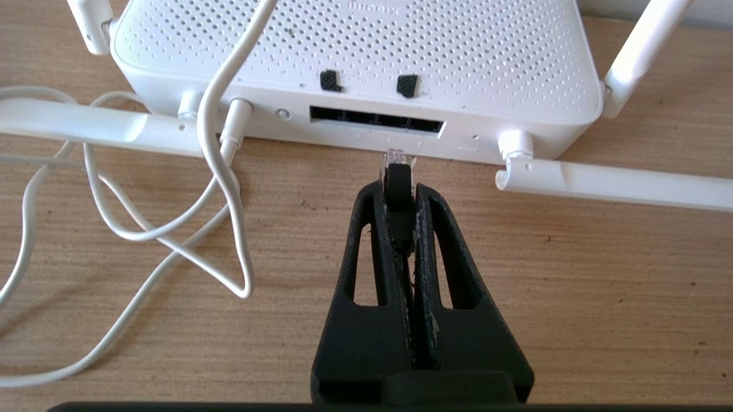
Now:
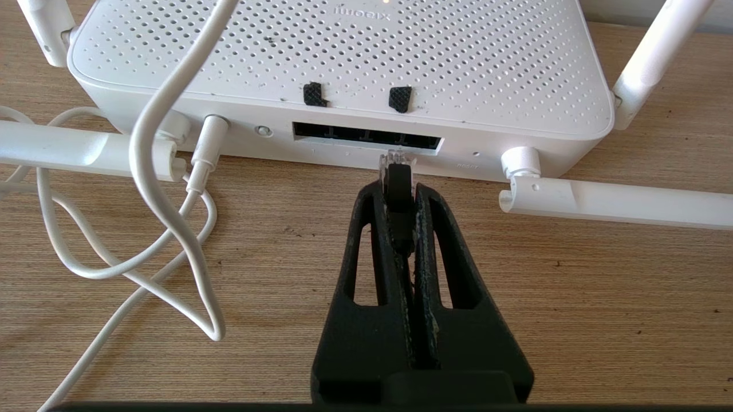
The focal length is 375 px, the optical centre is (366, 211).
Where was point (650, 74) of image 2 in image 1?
[638, 65]
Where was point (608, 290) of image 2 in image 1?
[594, 263]
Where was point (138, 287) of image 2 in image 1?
[172, 251]
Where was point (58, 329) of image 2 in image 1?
[104, 286]
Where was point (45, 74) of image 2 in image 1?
[83, 61]
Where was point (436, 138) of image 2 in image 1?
[439, 122]
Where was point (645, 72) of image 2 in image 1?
[635, 64]
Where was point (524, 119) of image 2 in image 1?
[519, 105]
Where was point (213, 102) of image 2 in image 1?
[239, 87]
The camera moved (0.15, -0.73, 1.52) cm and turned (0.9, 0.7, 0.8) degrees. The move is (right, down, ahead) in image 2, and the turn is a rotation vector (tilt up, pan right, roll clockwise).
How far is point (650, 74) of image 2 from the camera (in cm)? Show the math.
Same point in image 1: (638, 65)
Lens distortion: small
With the camera's turn undone = (638, 65) rotated by (-0.9, -0.7, -0.8) degrees = (627, 69)
Shift in x = 627 - 650 = -23 px
Pixels from centre = 627 - 366 = 261 px
Depth = (focal length * move right - pixels from centre * move ahead) / shift = (375 * 0.15 - 261 * 1.52) / (-23) = (56.25 - 396.72) / (-23) = -340.47 / (-23) = 14.8 cm
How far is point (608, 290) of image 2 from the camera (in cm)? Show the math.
Same point in image 1: (594, 263)
Lens distortion: small
With the camera's turn undone = (594, 263) rotated by (-0.9, -0.7, -0.8) degrees = (589, 265)
Shift in y = 265 - 290 = -25 px
Pixels from centre = 265 - 211 = 54 px
Depth = (focal length * move down - pixels from centre * move ahead) / shift = (375 * (-0.73) - 54 * 1.52) / (-25) = (-273.75 - 82.08) / (-25) = -355.83 / (-25) = 14.2 cm
